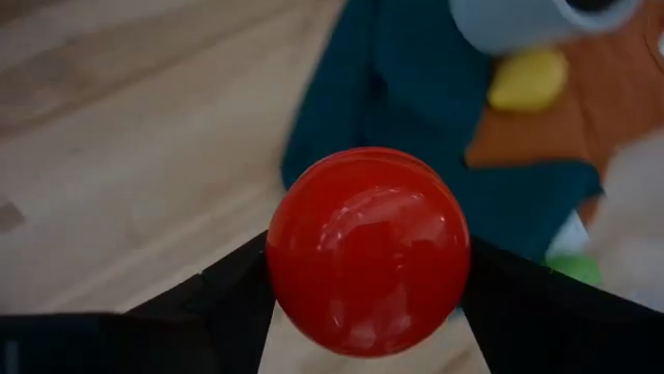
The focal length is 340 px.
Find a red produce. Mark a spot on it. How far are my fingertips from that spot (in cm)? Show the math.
Where the fingertips would meet: pixel (365, 249), depth ≈ 11.0 cm
Red produce: pixel (365, 249), depth ≈ 7.6 cm
Forward = object depth − fingertip depth = 7.6 − 11.0 = -3.4 cm
Right of the fingertips ≈ -0.3 cm
Down from the fingertips ≈ -0.6 cm
Straight-line distance = √(forward² + right² + down²) = √((-3.4)² + (-0.3)² + (-0.6)²) = 3.5 cm
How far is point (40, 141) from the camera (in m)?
0.189
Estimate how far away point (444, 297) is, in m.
0.081
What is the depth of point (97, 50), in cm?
19.0
